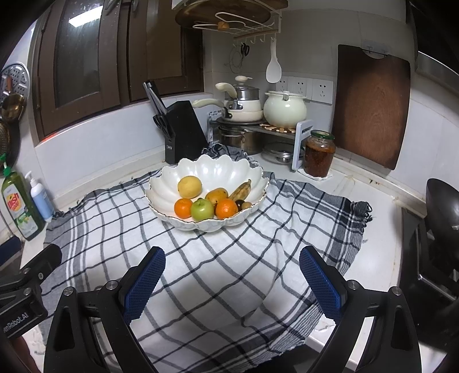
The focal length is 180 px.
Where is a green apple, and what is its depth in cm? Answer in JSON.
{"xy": [202, 209], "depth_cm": 34.5}
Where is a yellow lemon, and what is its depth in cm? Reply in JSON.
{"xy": [189, 186], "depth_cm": 41.3}
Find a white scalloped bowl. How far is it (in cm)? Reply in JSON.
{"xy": [212, 169], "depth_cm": 50.8}
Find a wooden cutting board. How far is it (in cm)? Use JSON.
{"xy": [371, 106], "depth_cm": 38.2}
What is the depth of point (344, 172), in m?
0.580
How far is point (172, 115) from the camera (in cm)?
52.2
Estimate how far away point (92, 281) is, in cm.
23.2
